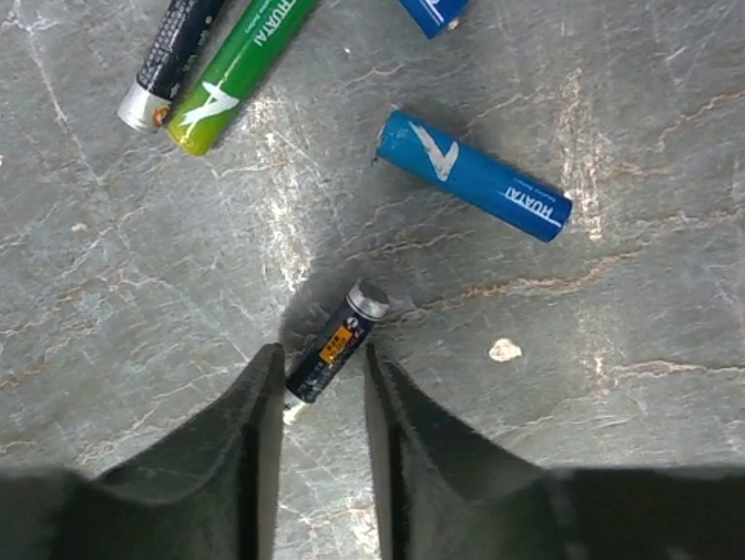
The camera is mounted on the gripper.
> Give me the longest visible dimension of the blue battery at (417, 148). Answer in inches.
about 1.7 inches
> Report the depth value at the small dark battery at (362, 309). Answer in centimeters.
about 14.2 centimeters
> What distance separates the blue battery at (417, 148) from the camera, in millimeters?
about 122 millimeters
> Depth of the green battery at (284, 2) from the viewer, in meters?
about 0.117 meters
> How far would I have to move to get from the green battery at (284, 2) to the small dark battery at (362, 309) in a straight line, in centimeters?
about 6.8 centimeters
